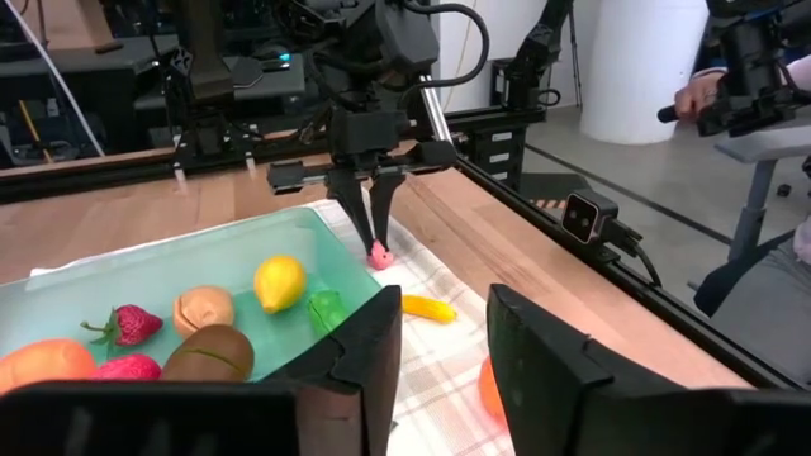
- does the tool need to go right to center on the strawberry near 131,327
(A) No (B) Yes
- (A)
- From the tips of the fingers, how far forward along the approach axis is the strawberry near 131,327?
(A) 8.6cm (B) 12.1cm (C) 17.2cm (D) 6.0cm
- (C)
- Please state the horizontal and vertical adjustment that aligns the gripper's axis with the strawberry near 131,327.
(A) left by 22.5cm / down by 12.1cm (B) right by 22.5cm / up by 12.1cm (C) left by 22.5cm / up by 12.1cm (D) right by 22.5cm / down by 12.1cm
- (A)
